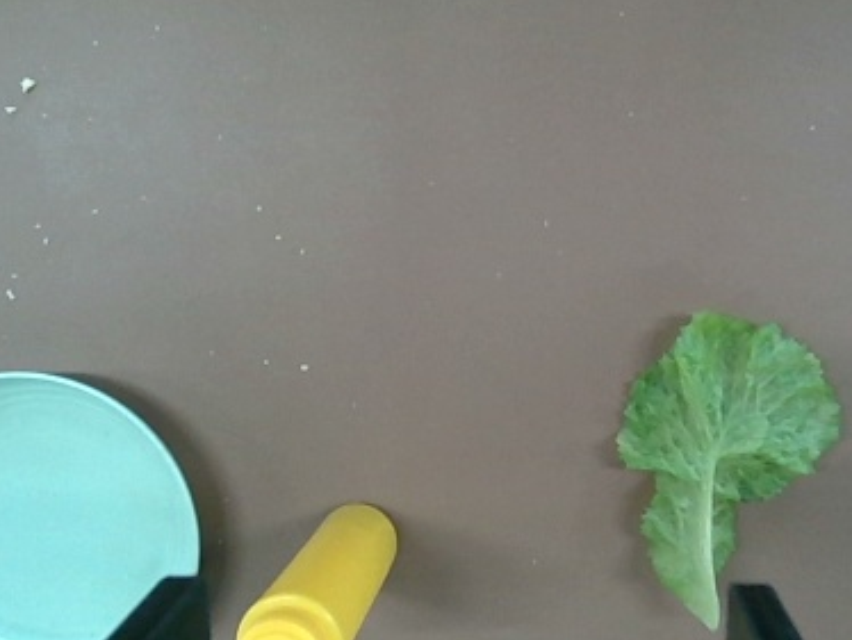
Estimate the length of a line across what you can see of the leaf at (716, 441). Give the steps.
Actual span ≈ 14.7 cm
Edges: (647, 551), (784, 334)
Span in pixels = sqrt((784 - 647)^2 + (551 - 334)^2) = 257 px
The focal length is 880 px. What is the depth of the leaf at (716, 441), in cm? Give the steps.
Distance = focal length * actual span / span in pixels = 880 * 14.7 / 257 = 50.3 cm
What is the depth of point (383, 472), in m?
0.520
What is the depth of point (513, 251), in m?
0.509
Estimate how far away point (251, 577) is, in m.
0.527
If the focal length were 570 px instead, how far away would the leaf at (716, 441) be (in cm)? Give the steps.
Distance = focal length * actual span / span in pixels = 570 * 14.7 / 257 = 32.6 cm
